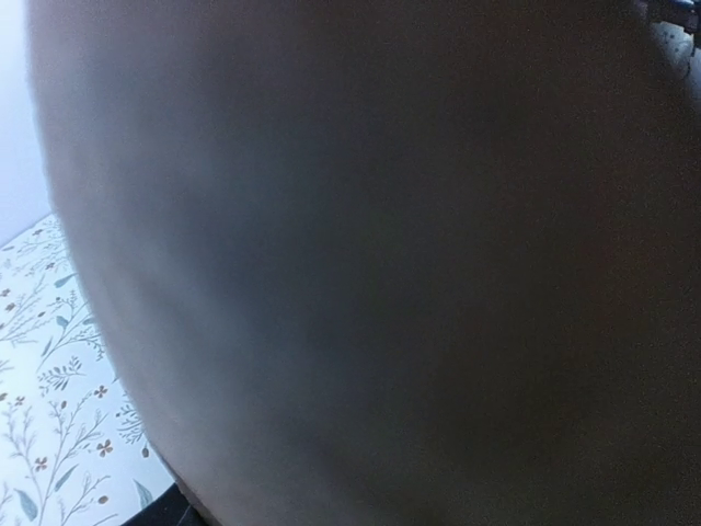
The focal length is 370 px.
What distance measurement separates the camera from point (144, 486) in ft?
0.64

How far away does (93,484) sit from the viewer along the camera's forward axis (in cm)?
18.8

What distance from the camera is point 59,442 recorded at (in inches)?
8.20

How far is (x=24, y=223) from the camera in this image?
0.45 meters

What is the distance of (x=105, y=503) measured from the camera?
0.18 m

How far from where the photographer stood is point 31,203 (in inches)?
17.80

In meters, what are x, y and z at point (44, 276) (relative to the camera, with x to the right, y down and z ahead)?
(-0.381, 0.024, 0.363)

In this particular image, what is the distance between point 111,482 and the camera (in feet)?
0.63

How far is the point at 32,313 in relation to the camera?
12.31 inches

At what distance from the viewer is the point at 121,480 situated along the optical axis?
196 millimetres
